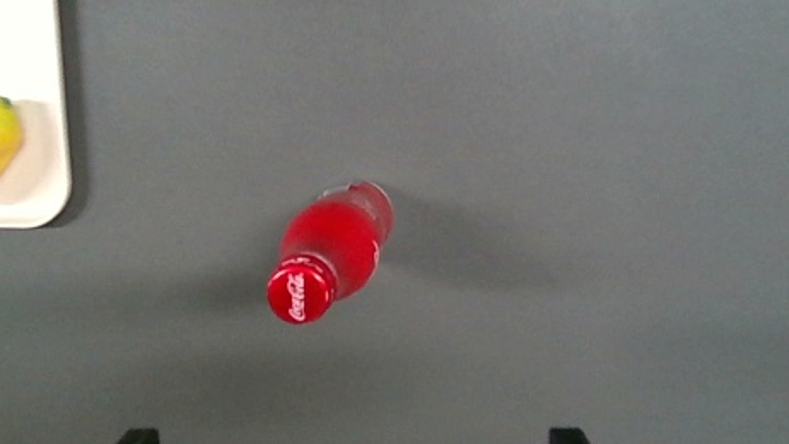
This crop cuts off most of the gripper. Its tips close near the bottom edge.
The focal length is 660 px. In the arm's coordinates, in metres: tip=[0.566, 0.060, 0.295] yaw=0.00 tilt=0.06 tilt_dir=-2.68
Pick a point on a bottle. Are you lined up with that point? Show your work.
Bottle: at (330, 251)
Where the gripper would land: (399, 224)
Offset right in the picture ≈ -0.025 m
Offset up in the picture ≈ 0.014 m (as if seen from straight overhead; perspective puts the point's pixel below the landing spot)
Picture right, in the arm's axes = (cos(yaw), sin(yaw)) = (cos(0.00), sin(0.00)) = (1.000, 0.000)
Picture up, in the arm's axes = (-sin(yaw), cos(yaw)) = (0.000, 1.000)
Move = offset right × picture right + offset up × picture up = -0.025 × (1.000, 0.000) + 0.014 × (0.000, 1.000) = (-0.025, 0.014) m
New position = tip + move = (0.566, 0.060) + (-0.025, 0.014) = (0.541, 0.074) m
Length of the move = √((-0.025)² + 0.014²) = 0.029 m
Lined up (within 0.02 m)? 0.029 ≥ 0.02, so no
